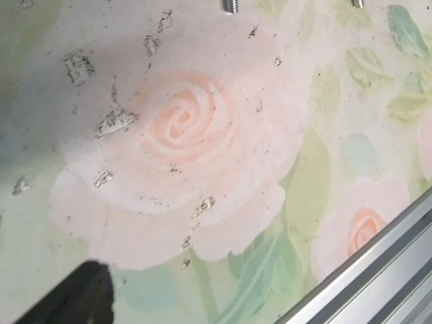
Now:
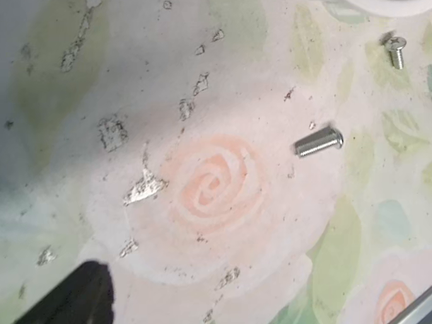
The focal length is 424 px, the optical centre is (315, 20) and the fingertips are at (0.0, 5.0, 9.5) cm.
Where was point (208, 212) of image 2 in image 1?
[180, 144]
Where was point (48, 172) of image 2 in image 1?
[16, 105]
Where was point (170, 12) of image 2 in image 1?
out of view
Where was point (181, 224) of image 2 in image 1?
[154, 156]
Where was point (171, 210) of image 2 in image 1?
[143, 143]
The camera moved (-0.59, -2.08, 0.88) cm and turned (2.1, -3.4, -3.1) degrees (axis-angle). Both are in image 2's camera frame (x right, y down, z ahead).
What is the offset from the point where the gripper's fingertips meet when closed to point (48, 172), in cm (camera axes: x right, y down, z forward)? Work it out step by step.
Same point in image 1: (16, 105)
Lens distortion: small
Corrected for the turn = (16, 105) rotated by (-2.1, 3.4, 3.1) degrees = (46, 102)
Parallax in y = 102 - 172 = -70 px
Pixels from centre = 102 - 20 = 82 px
Depth = (focal length · move down - pixels from centre · move ahead) / parallax = (424 · (-2.08) - 82 · 0.88) / (-70) = (-881.92 - 72.16) / (-70) = -954.08 / (-70) = 13.6 cm
Right of the camera ≈ -8.6 cm
Down from the camera ≈ 4.5 cm
From the fingertips = (right, down, depth) - fingertips = (-8.6, 4.5, 13.6) - (0.0, 5.0, 9.5) = (-8.6, -0.5, 4.1) cm
Is that point where the fingertips would close? no
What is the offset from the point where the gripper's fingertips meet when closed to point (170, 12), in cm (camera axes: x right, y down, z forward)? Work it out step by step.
Same point in image 1: out of view, so can't triangulate
Depth ≈ 16.7 cm
Right of the camera = (x - centre x) · depth / focal length = (170 - 315) · 16.7 / 424 = -5.7 cm
Down from the camera = (y - centre y) · depth / focal length = (12 - 20) · 16.7 / 424 = -0.3 cm
From the fingertips = (right, down, depth) - fingertips = (-5.7, -0.3, 16.7) - (0.0, 5.0, 9.5) = (-5.7, -5.3, 7.2) cm
Is that point where the fingertips would close? no
